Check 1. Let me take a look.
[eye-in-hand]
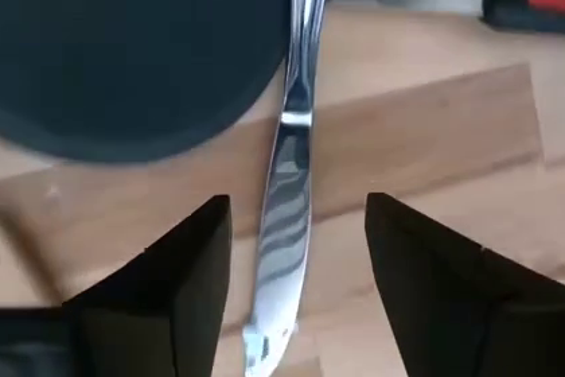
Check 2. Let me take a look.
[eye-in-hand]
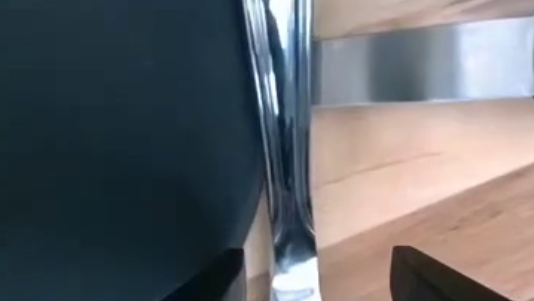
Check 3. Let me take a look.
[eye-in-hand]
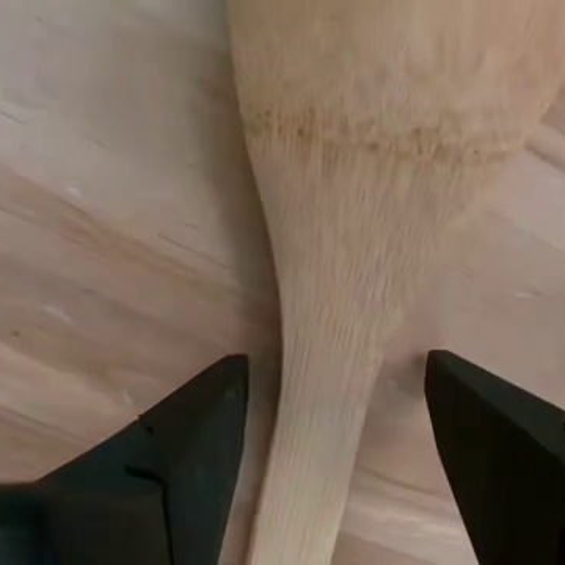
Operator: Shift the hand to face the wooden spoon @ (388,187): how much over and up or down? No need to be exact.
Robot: Right: 0.01 m, then up: 0.04 m.
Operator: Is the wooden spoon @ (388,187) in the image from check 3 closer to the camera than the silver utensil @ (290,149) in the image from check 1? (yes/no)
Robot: Yes.
